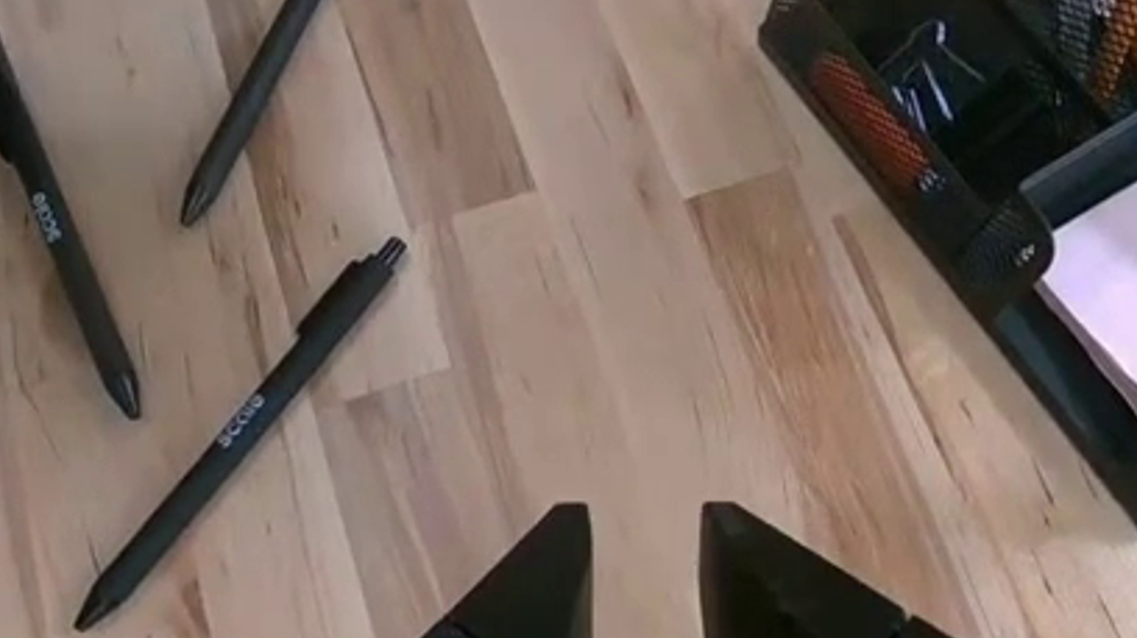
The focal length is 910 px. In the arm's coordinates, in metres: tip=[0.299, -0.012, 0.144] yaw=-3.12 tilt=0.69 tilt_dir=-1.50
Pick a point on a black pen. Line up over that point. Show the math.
Black pen: pixel (352, 293)
Spot straight below the gripper: (631, 624)
Error right in the picture ≈ -0.084 m
Error up in the picture ≈ 0.097 m
Picture right, in the arm's axes = (cos(yaw), sin(yaw)) = (cos(-3.12), sin(-3.12)) = (-1.000, -0.022)
Picture up, in the arm's axes = (-sin(yaw), cos(yaw)) = (0.022, -1.000)
Move = error right × picture right + error up × picture up = -0.084 × (-1.000, -0.022) + 0.097 × (0.022, -1.000) = (0.086, -0.095) m
New position = tip + move = (0.299, -0.012) + (0.086, -0.095) = (0.385, -0.107) m
Distance to move = √(0.086² + (-0.095)²) = 0.128 m
Already lined up (within 0.02 m)? 0.128 ≥ 0.02, so no
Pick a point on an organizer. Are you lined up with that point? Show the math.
Organizer: pixel (854, 20)
Spot straight below the gripper: (631, 624)
Error right in the picture ≈ 0.075 m
Error up in the picture ≈ 0.189 m
Picture right, in the arm's axes = (cos(yaw), sin(yaw)) = (cos(-3.12), sin(-3.12)) = (-1.000, -0.022)
Picture up, in the arm's axes = (-sin(yaw), cos(yaw)) = (0.022, -1.000)
Move = error right × picture right + error up × picture up = 0.075 × (-1.000, -0.022) + 0.189 × (0.022, -1.000) = (-0.071, -0.191) m
New position = tip + move = (0.299, -0.012) + (-0.071, -0.191) = (0.228, -0.203) m
Distance to move = √((-0.071)² + (-0.191)²) = 0.204 m
Lined up (within 0.02 m)? 0.204 ≥ 0.02, so no
